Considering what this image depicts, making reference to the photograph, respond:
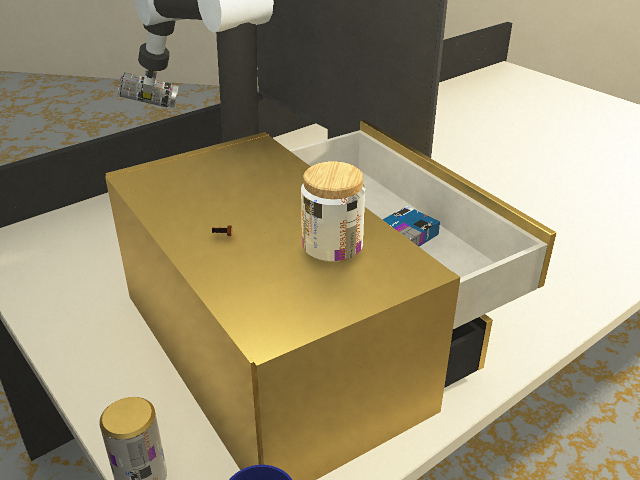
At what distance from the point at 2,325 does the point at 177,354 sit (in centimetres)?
68.7

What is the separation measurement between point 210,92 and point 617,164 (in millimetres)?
2630

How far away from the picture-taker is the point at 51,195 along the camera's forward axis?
1417mm

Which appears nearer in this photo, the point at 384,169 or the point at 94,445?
the point at 94,445

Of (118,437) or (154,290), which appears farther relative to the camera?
(154,290)

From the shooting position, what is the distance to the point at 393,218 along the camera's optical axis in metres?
1.108

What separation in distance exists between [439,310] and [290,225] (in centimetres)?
23.9

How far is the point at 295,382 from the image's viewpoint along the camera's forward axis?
2.472 ft

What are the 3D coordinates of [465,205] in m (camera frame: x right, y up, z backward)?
(0.233, 0.055, -1.070)

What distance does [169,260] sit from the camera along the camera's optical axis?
0.869 metres

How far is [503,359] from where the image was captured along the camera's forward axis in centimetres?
105.9

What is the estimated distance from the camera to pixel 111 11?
373.6cm

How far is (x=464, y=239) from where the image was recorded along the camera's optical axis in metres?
1.098

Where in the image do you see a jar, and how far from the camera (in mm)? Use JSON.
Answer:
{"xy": [332, 211], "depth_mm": 811}

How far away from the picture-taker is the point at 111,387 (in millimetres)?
1009

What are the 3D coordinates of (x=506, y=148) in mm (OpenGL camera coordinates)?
(471, 231, -1685)

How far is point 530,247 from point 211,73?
318.1 centimetres
